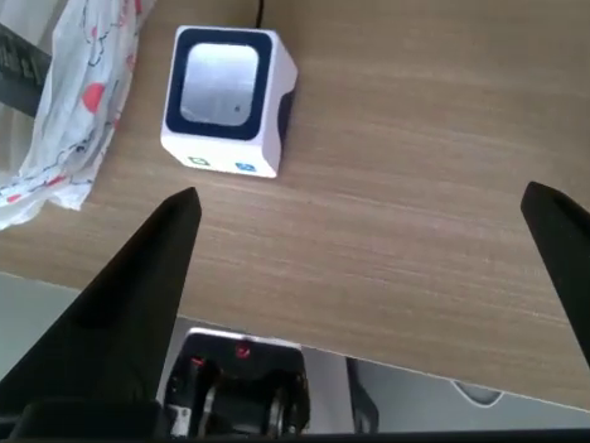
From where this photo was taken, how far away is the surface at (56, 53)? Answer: 0.370 metres
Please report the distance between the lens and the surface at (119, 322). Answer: 0.082 metres
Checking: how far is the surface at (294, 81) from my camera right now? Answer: 0.398 metres
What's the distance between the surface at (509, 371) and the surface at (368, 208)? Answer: 0.178 metres
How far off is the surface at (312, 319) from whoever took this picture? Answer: 0.362 metres
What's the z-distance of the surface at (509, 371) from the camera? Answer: 0.320 metres
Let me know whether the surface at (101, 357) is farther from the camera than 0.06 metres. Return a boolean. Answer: true
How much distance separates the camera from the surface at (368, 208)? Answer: 0.368 metres
